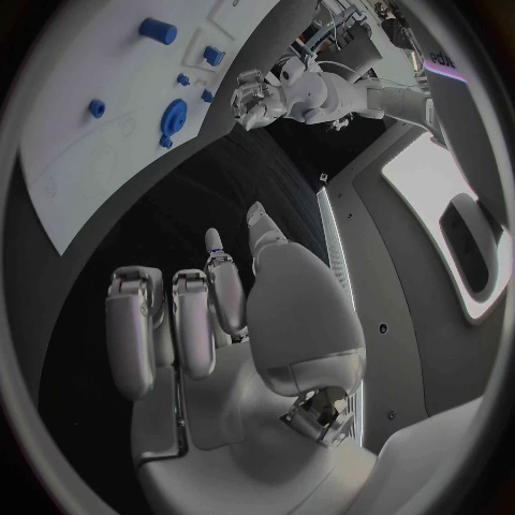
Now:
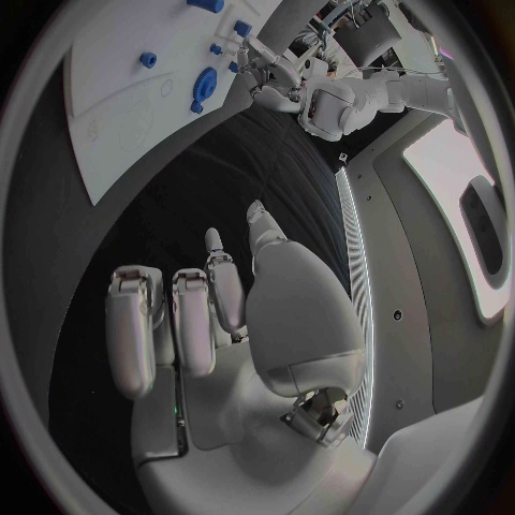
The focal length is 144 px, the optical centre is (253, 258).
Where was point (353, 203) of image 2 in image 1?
[334, 221]
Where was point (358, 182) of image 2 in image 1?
[339, 201]
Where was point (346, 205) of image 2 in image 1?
[327, 224]
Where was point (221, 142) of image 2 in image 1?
[201, 167]
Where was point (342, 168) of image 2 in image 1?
[323, 188]
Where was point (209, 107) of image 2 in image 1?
[181, 140]
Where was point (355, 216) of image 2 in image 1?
[337, 234]
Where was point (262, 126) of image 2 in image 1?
[244, 149]
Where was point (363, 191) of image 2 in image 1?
[343, 209]
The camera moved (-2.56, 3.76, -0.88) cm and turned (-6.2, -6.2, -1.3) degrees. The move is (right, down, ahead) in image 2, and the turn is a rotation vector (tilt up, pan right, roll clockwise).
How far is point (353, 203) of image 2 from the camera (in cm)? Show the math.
In image 1: (334, 221)
Lens distortion: too large to triangulate
Estimated depth: about 191.9 cm
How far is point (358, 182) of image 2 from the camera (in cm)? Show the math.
In image 1: (339, 201)
Lens distortion: too large to triangulate
Estimated depth: about 201.6 cm
